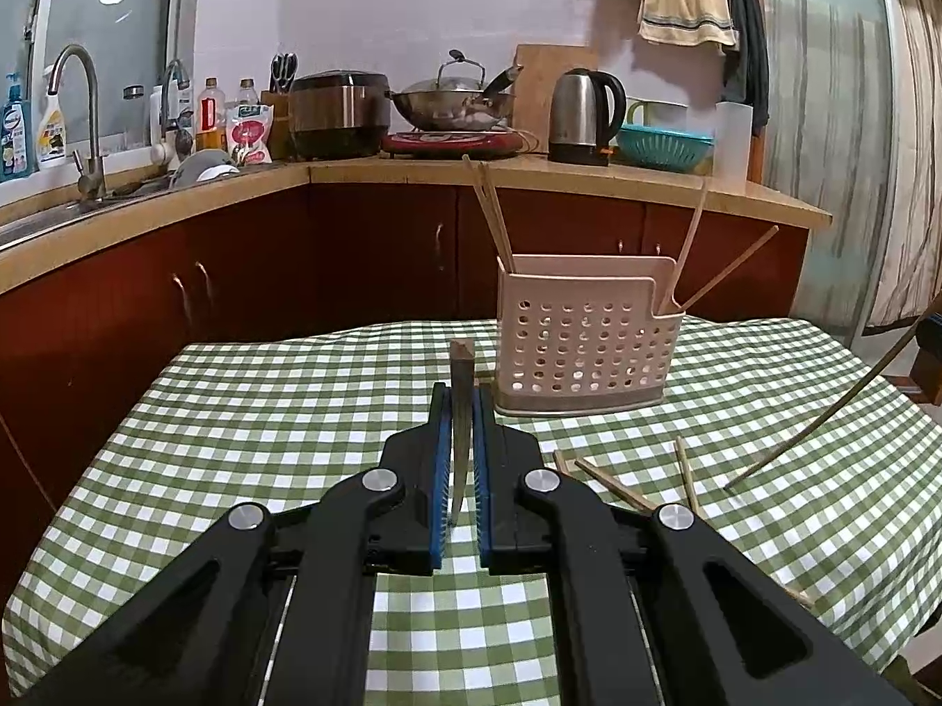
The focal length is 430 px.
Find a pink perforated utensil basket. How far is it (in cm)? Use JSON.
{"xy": [584, 333], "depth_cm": 37.9}
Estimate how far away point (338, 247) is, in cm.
96.8
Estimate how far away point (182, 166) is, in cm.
78.1
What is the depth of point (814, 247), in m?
1.29
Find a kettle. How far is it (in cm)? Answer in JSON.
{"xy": [584, 126], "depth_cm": 91.3}
